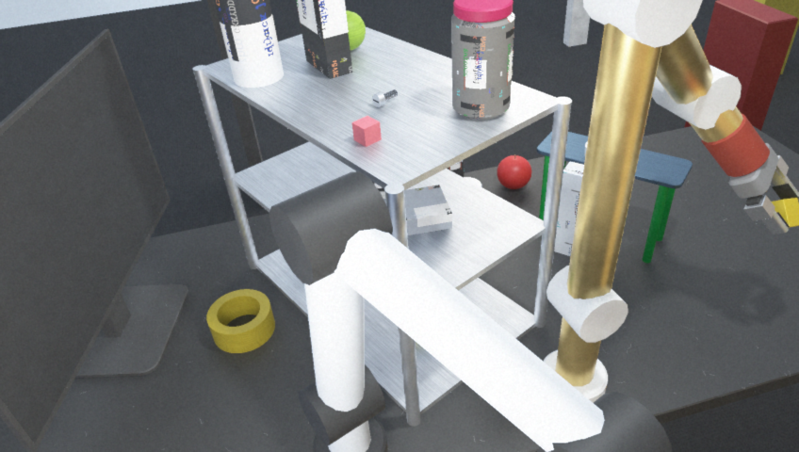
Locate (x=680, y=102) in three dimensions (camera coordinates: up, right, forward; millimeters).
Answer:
(165, 374, 808)

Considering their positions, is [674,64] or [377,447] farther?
[377,447]

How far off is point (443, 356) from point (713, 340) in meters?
0.68

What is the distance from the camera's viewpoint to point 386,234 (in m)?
0.57

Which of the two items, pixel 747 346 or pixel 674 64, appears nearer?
pixel 674 64

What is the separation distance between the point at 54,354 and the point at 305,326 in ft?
1.30

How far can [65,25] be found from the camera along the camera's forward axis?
189.12 inches

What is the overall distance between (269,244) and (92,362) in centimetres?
40.3

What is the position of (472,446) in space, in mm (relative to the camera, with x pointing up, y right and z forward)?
(-322, 107, 887)

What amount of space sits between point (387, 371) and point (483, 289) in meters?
0.25

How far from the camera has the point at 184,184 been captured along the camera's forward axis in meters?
2.81

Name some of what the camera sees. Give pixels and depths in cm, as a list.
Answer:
- bolt (382, 99): 81.9 cm
- jar (481, 57): 72.7 cm

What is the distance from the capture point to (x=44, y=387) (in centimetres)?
86.2

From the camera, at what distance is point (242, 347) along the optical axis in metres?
1.05

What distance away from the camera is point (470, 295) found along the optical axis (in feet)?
3.69

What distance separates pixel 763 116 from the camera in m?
2.19

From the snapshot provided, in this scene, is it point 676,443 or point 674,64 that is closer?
point 674,64

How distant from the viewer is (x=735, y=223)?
49.31 inches
